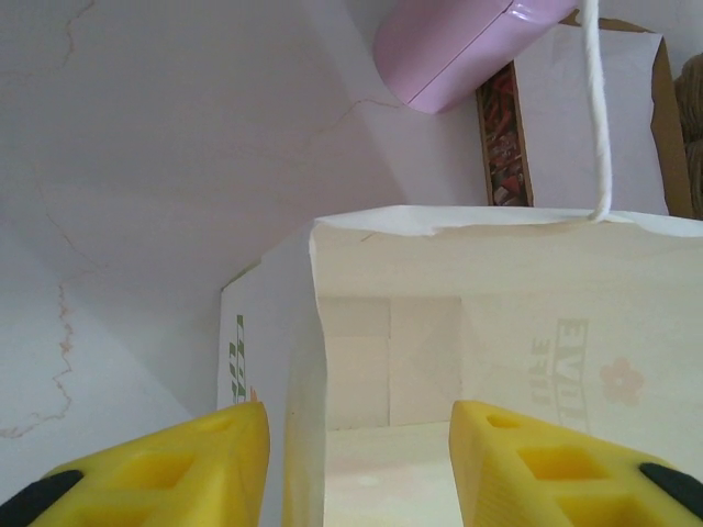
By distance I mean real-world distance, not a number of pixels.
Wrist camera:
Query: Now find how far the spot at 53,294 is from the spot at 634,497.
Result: Approximately 12.8 inches.
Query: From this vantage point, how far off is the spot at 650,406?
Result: 8.8 inches from the camera.
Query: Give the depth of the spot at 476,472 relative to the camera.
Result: The depth is 3.0 inches.
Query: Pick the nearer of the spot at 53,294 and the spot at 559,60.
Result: The spot at 53,294, by the look of it.
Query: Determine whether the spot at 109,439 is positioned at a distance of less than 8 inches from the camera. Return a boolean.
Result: False
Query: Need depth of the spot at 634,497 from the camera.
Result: Roughly 2.2 inches from the viewpoint.
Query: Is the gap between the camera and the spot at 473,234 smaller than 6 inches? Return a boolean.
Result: True
